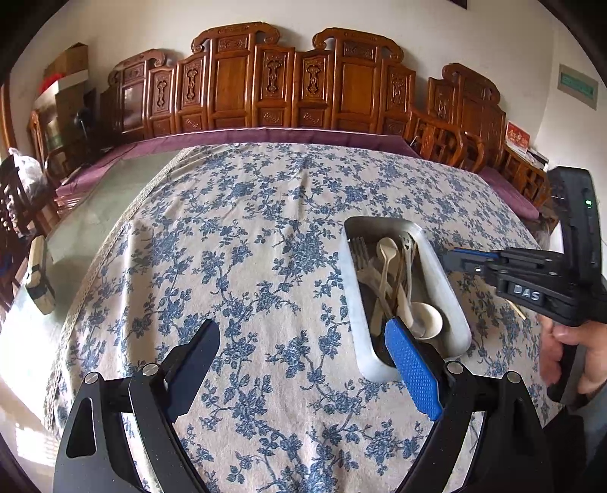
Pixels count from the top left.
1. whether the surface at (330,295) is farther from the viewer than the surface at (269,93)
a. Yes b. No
b
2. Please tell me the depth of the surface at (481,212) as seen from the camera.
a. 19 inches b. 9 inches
a
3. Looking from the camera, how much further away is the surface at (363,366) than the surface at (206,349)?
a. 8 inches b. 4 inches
b
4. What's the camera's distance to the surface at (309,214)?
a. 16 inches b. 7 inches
a
